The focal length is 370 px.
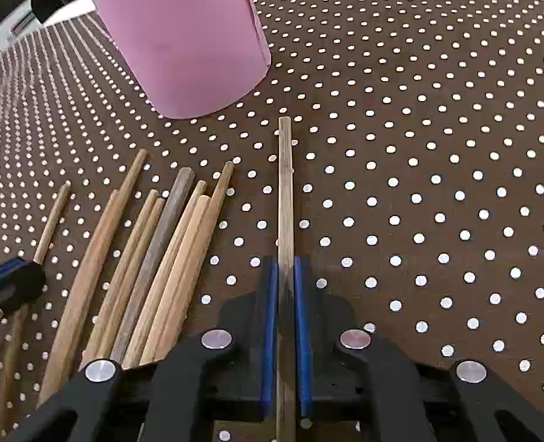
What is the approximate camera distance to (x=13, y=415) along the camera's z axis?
0.416 ft

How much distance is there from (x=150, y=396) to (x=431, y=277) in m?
0.092

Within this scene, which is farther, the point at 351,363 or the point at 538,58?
the point at 538,58

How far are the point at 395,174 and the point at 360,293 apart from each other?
51mm

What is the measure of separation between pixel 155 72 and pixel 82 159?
0.077m

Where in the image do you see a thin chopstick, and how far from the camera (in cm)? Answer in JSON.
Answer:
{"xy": [285, 188], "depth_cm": 14.7}

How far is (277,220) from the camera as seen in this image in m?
0.145

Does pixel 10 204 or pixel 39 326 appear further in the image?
pixel 10 204

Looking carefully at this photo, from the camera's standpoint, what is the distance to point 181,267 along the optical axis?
0.458 feet

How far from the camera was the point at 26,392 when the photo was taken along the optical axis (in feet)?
0.434

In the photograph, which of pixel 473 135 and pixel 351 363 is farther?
pixel 473 135

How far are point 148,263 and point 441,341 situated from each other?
0.113 metres

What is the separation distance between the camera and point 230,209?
0.508 ft

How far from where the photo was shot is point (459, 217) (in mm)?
123

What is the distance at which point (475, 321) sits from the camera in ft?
0.340

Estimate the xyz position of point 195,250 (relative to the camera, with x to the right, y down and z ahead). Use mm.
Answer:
(-30, 12, 143)

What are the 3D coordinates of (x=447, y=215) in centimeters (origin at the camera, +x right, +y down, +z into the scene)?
(6.3, -0.1, 12.5)

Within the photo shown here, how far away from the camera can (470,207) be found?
123 mm
